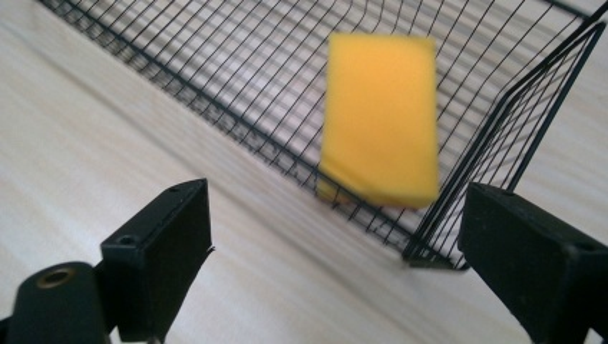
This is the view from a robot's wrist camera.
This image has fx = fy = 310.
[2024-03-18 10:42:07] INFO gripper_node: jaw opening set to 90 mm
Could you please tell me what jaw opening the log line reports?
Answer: 90 mm
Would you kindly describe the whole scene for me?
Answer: A black wire basket sits on a pale, wood-grained surface, with a yellow, block-shaped object inside it near one corner. Two black gripper fingers reach into view from the lower left and lower right.
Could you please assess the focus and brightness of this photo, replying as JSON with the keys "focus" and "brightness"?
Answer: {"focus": "somewhat soft and blurry", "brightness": "well lit"}
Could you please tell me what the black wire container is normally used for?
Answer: Holding or storing items
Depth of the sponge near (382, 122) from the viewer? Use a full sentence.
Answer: The z-distance from the camera to the sponge near (382, 122) is 18.4cm.
